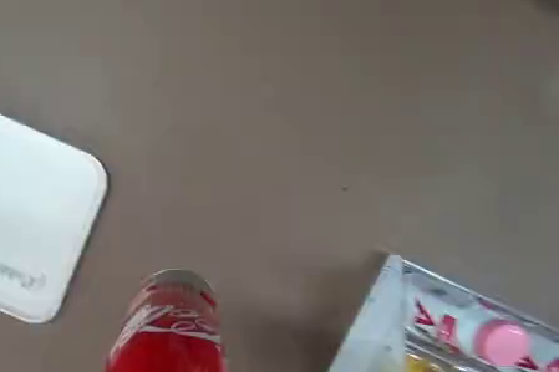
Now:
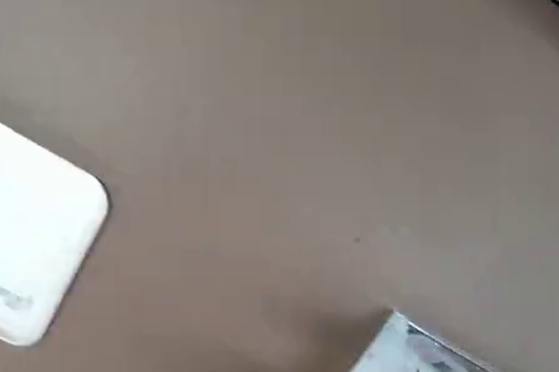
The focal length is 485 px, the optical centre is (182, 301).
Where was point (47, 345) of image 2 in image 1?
[63, 320]
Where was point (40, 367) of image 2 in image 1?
[58, 344]
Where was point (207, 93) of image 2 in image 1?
[187, 68]
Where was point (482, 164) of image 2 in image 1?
[454, 103]
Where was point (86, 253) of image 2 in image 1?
[91, 228]
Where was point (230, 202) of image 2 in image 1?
[221, 165]
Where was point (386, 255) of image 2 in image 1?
[374, 200]
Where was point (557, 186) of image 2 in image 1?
[529, 115]
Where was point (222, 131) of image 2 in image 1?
[205, 100]
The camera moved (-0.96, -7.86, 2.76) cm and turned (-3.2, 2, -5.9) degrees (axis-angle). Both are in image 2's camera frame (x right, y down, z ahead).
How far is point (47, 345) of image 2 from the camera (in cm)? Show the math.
In image 1: (63, 320)
Lens distortion: small
With the camera's turn undone = (63, 320) rotated by (3.2, -2, 5.9) degrees = (45, 280)
Parallax in y = 280 − 345 = -65 px
Pixels from centre = 280 − 301 = -21 px
Depth = (focal length × move down − pixels from centre × move ahead) ÷ parallax = (485 × (-7.86) − (-21) × 2.76) ÷ (-65) = (-3812.1 − (-57.96)) ÷ (-65) = -3754.14 ÷ (-65) = 57.8 cm
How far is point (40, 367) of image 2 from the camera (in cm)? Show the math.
In image 1: (58, 344)
Lens distortion: small
With the camera's turn undone = (58, 344) rotated by (3.2, -2, 5.9) degrees = (38, 303)
Parallax in y = 303 − 367 = -64 px
Pixels from centre = 303 − 301 = 2 px
Depth = (focal length × move down − pixels from centre × move ahead) ÷ parallax = (485 × (-7.86) − 2 × 2.76) ÷ (-64) = (-3812.1 − 5.52) ÷ (-64) = -3817.62 ÷ (-64) = 59.7 cm
